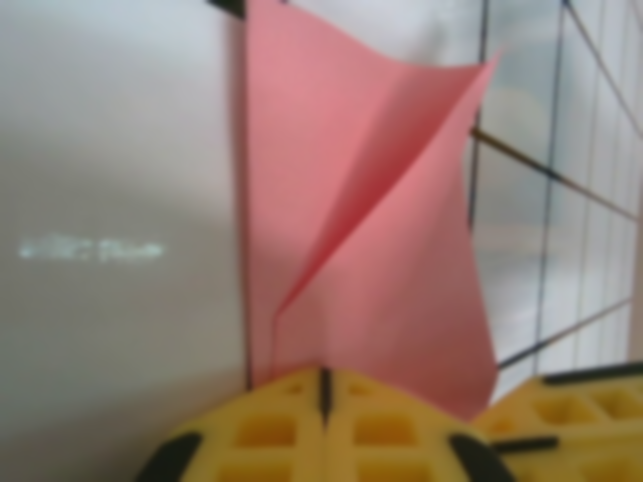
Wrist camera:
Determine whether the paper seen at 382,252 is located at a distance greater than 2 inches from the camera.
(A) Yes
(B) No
(A) Yes

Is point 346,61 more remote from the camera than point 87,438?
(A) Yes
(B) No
(A) Yes

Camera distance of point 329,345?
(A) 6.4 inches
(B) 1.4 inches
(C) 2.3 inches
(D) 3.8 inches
(D) 3.8 inches

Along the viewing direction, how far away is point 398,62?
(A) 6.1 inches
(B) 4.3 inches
(B) 4.3 inches

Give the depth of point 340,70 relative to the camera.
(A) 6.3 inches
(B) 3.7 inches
(B) 3.7 inches

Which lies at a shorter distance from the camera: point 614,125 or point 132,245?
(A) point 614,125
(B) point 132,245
(B) point 132,245

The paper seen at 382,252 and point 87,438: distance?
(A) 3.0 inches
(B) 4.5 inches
(A) 3.0 inches

